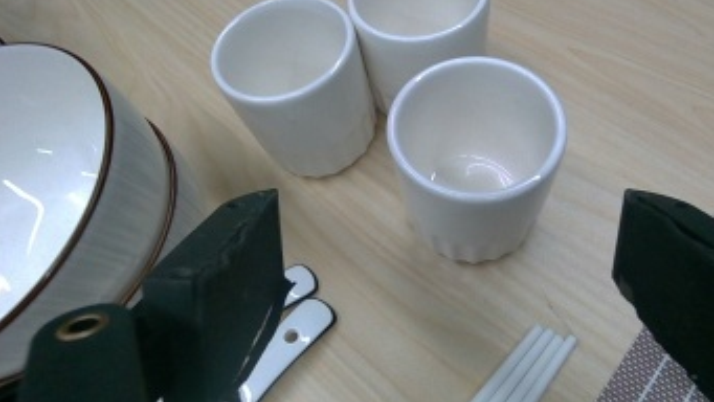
Please work out how wide the white cup at x=285, y=57 is. Answer in centimeters.
Answer:
5.7
Longest side of the white cup at x=285, y=57 — how long? Answer in centimeters.
Answer:
8.4
Checking: how far is the white cup at x=285, y=57 from my camera right now? Answer in centimeters.
Answer:
22.6
